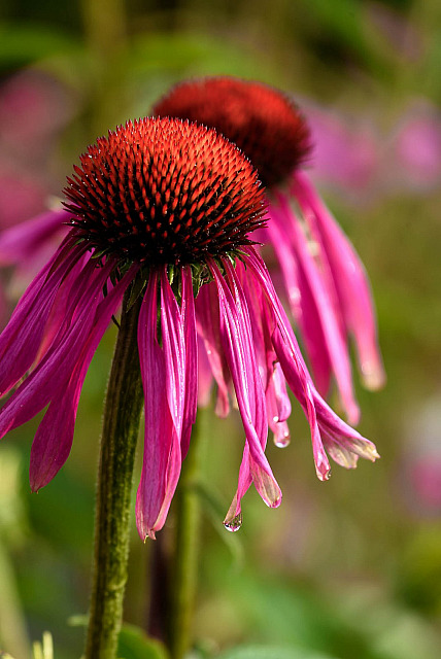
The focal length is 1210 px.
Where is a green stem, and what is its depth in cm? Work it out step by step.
Pixel: (115, 489)
Edge pixels: (100, 656), (128, 291)
Span in pixels = sqrt((128 - 100)**2 + (656 - 291)**2) = 366 px
True span ~ 6.1 cm
Depth = focal length * true span / span in pixels = 1210 * 6.1 / 366 = 20.2 cm
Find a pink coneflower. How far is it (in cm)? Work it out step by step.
Pixel: (296, 226)
Edge pixels: (225, 77), (370, 386)
Span in pixels = sqrt((370 - 225)**2 + (386 - 77)**2) = 341 px
True span ~ 8.2 cm
Depth = focal length * true span / span in pixels = 1210 * 8.2 / 341 = 29.1 cm
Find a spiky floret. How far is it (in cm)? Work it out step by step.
Pixel: (165, 194)
Edge pixels: (64, 189), (262, 198)
Span in pixels = sqrt((262 - 64)**2 + (198 - 189)**2) = 198 px
True span ~ 3.5 cm
Depth = focal length * true span / span in pixels = 1210 * 3.5 / 198 = 21.4 cm
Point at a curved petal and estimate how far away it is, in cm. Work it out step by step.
Pixel: (153, 417)
Edge pixels: (153, 271), (153, 536)
Span in pixels = 536 - 271 = 265 px
True span ~ 4.2 cm
Depth = focal length * true span / span in pixels = 1210 * 4.2 / 265 = 19.2 cm
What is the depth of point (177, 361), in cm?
19.9
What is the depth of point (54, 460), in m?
0.197
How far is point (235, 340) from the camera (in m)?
0.206
